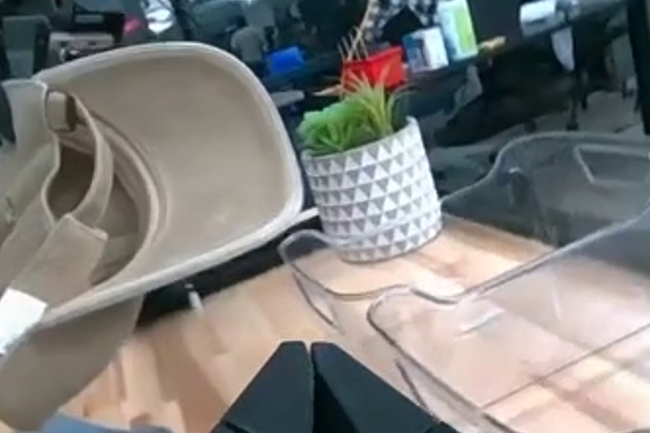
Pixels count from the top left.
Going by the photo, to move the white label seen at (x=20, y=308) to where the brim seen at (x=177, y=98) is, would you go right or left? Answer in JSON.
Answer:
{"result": "right"}
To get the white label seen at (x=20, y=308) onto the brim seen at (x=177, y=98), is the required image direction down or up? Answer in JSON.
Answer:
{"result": "up"}
